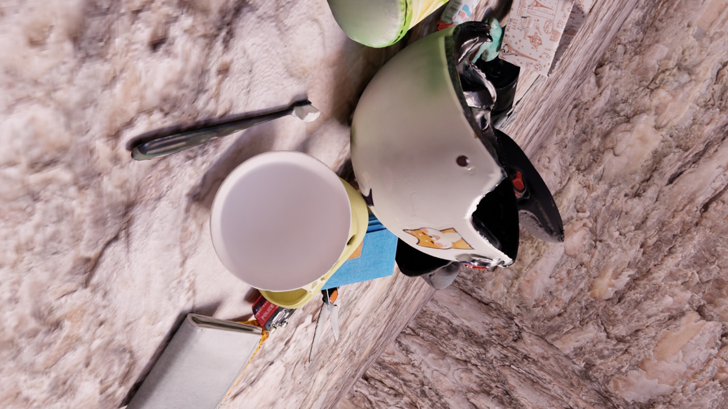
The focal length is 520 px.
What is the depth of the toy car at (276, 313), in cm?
68.5
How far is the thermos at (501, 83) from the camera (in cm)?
89.5
